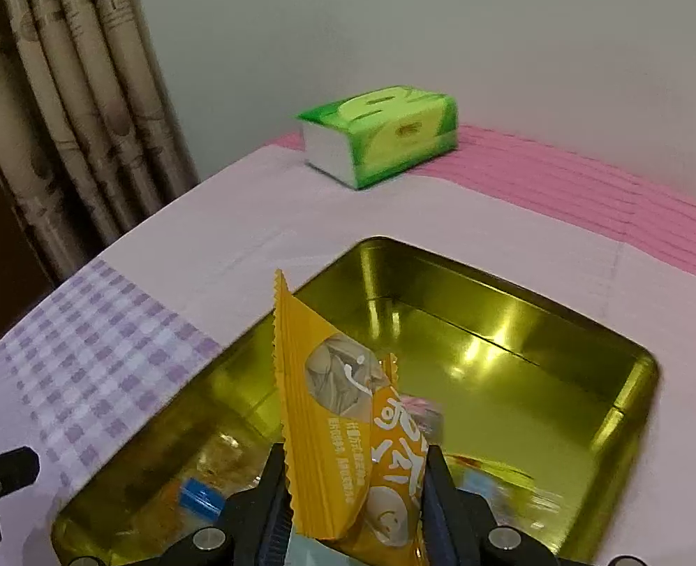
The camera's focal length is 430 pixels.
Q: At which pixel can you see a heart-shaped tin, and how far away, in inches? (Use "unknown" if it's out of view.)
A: unknown
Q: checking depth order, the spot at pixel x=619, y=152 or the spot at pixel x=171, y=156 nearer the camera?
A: the spot at pixel x=619, y=152
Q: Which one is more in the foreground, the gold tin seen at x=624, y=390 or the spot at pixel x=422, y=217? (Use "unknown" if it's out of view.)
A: the gold tin seen at x=624, y=390
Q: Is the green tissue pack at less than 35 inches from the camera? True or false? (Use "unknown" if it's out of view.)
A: true
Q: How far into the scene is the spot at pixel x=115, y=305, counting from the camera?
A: 12.7 inches
